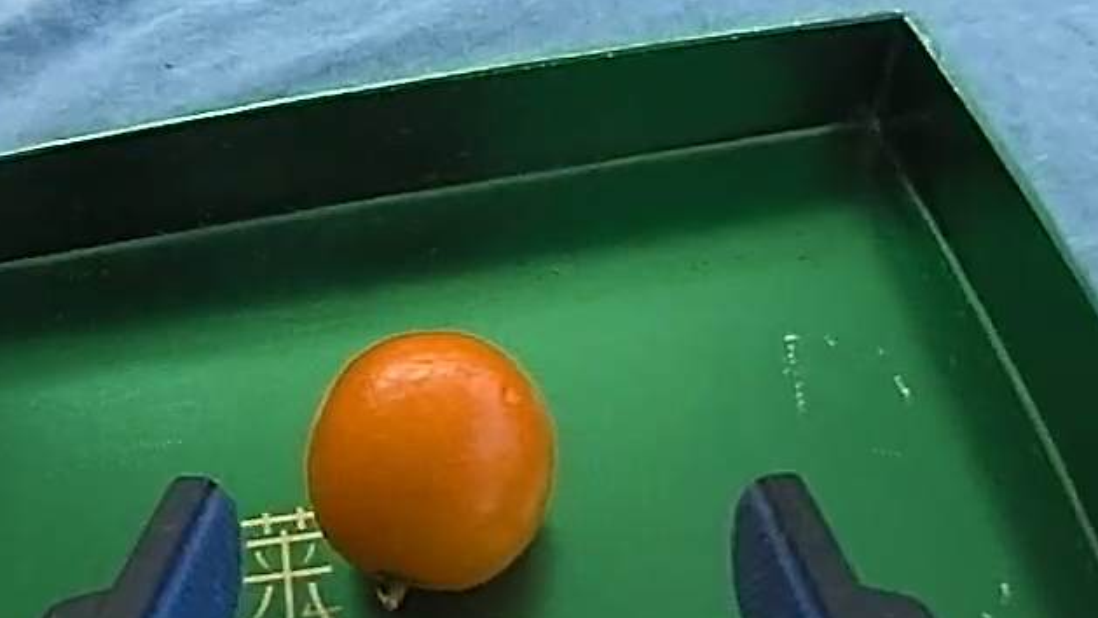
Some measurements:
If you guide a person sharing the camera's view toward the green metal tray at <1043, 267> by clock directions, with 12 straight ahead, is it closer to 3 o'clock or 9 o'clock?

3 o'clock

Which half, bottom or top, does the green metal tray at <1043, 267> occupy after the frame is given a three-quarter turn anticlockwise?

bottom

